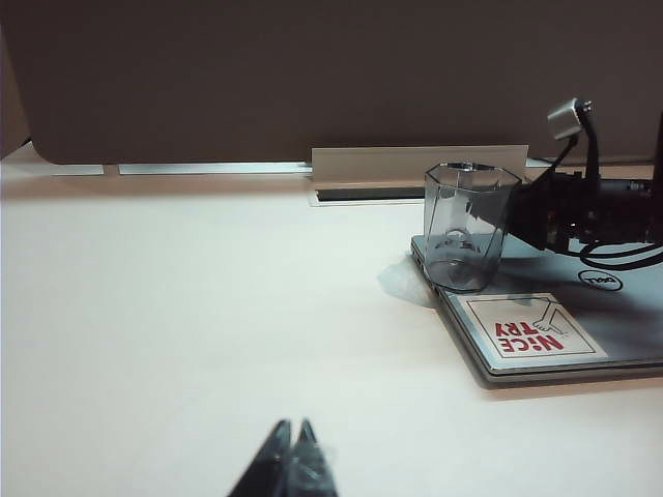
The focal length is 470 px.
Work out how far the gripper fingertips are from the cup. Use mm. Roughly is fine. Number only.
Answer:
349
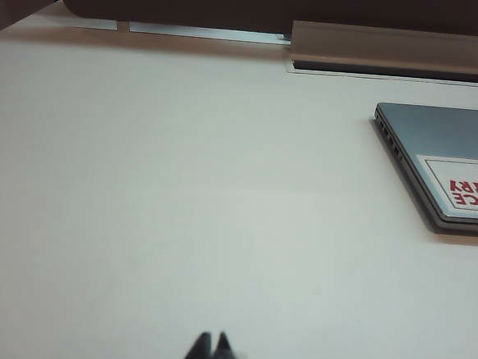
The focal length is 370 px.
Work out how far the gripper fingertips are from the white sticker. Use mm. Roughly is fine. Number only.
Answer:
335
